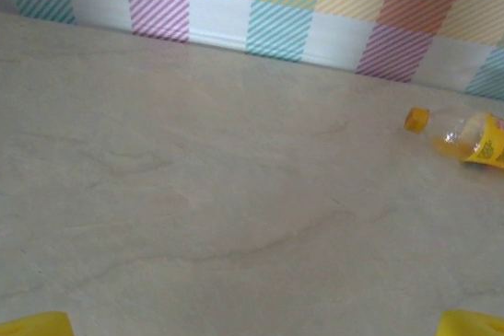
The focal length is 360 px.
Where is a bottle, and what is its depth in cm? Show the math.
Pixel: (478, 137)
Endpoints: (475, 162), (488, 113)
Apparent span = √((488 - 475)² + (162 - 113)²) = 51 px
Actual span ≈ 5.9 cm
Distance = focal length × actual span / apparent span = 360 × 5.9 / 51 = 41.6 cm
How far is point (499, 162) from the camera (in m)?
0.437
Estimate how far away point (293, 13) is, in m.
0.503
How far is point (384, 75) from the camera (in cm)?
55.9
